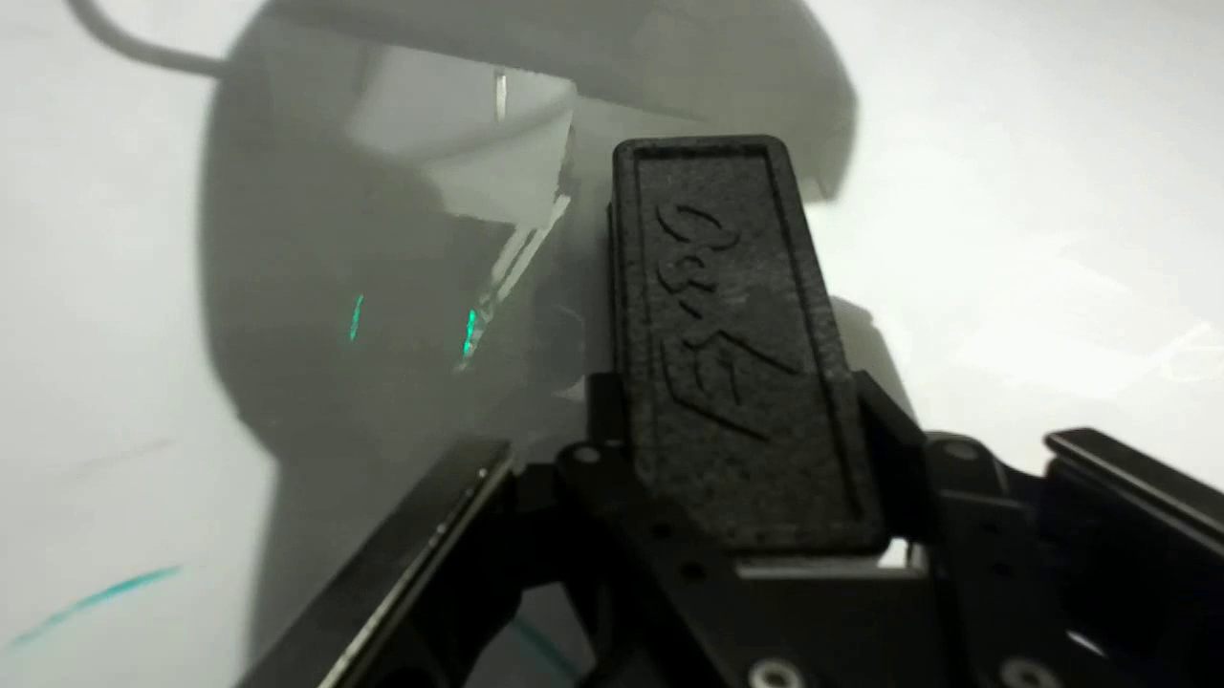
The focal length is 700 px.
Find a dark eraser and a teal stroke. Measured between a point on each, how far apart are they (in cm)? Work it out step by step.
Dark eraser: at (727, 268), depth ≈ 16.2 cm
Teal stroke: at (120, 589), depth ≈ 14.6 cm
Gap across the image ≈ 14.6 cm
Depth gap = 16.2 − 14.6 = 1.6 cm
Total distance = √(gap across the image² + depth gap²) = √(14.6² + 1.6²) = 14.7 cm
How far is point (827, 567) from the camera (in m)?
0.13
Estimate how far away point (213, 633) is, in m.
0.14
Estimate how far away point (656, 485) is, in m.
0.13
